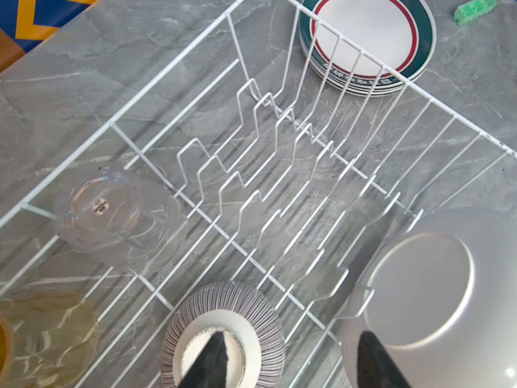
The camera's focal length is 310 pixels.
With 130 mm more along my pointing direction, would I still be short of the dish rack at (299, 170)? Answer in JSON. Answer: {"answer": true}
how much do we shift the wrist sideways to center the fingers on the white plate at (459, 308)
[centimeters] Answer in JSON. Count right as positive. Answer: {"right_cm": 11.3}
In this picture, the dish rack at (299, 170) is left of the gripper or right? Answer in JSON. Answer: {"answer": "right"}
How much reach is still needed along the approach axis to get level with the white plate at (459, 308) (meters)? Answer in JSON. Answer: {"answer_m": 0.082}
